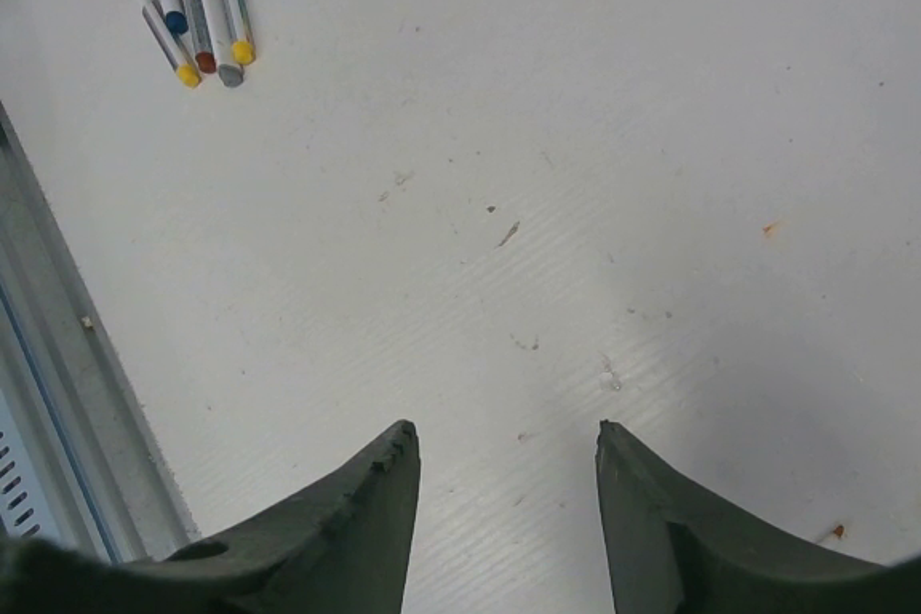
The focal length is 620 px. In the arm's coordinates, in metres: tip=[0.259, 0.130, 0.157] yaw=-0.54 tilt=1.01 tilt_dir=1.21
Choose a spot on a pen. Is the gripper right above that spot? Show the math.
Pen: at (179, 61)
Spot straight below the gripper: (596, 431)
Gap right in the image ~ -0.238 m
Gap up in the image ~ 0.213 m
Image right, in the arm's axes = (cos(yaw), sin(yaw)) = (cos(-0.54), sin(-0.54)) = (0.858, -0.514)
Image up, in the arm's axes = (-sin(yaw), cos(yaw)) = (0.514, 0.858)
Move = gap right * image right + gap up * image up = -0.238 * (0.858, -0.514) + 0.213 * (0.514, 0.858) = (-0.095, 0.305) m
Goal = tip + move = (0.259, 0.130) + (-0.095, 0.305) = (0.164, 0.435) m
Length of the move = sqrt((-0.095)**2 + 0.305**2) = 0.319 m
Lined up (within 0.02 m)? 0.319 >= 0.02, so no
